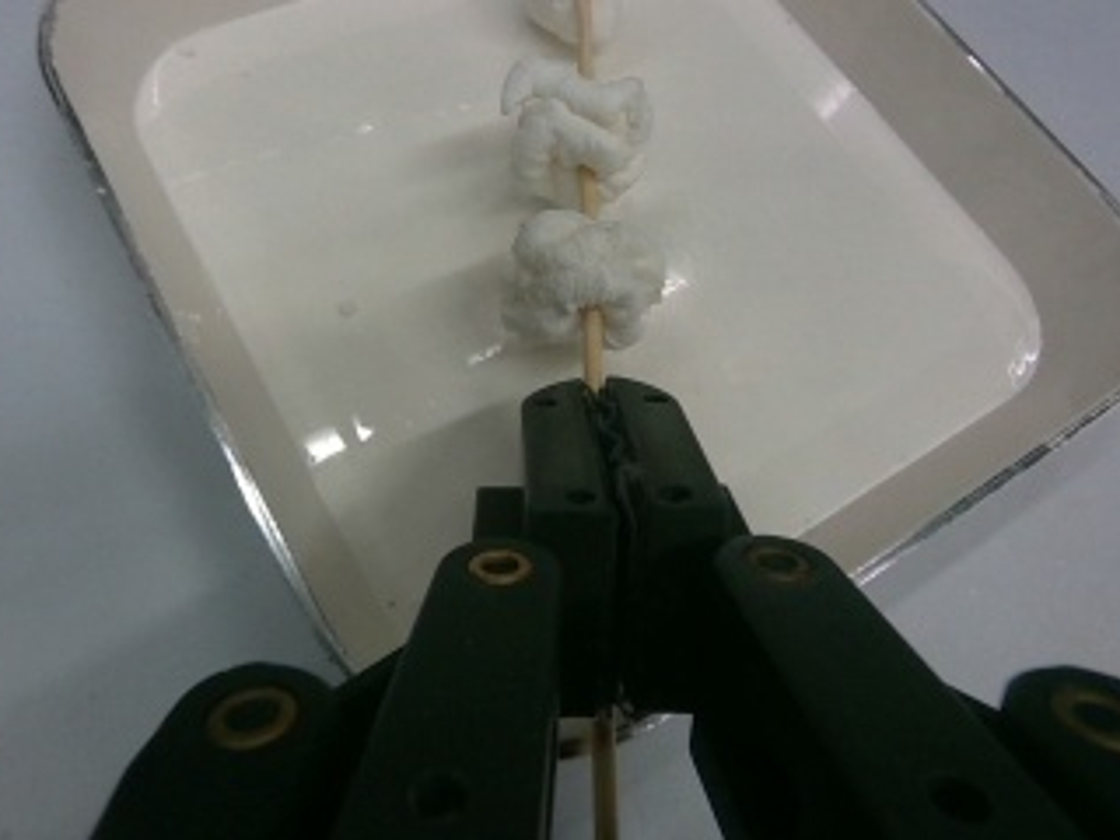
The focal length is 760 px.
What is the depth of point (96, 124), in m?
0.124
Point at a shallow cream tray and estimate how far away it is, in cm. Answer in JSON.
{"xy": [904, 323], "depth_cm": 13.9}
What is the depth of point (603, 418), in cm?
9.5
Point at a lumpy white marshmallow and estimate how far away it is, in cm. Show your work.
Position in the image: (589, 264)
Edge pixels: (516, 269), (660, 296)
Apparent size = √((660 - 516)² + (296 - 269)²) = 147 px
Physical size ≈ 1.9 cm
Depth = focal length · physical size / apparent size = 760 · 1.9 / 147 = 9.8 cm
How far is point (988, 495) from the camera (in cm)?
13.0
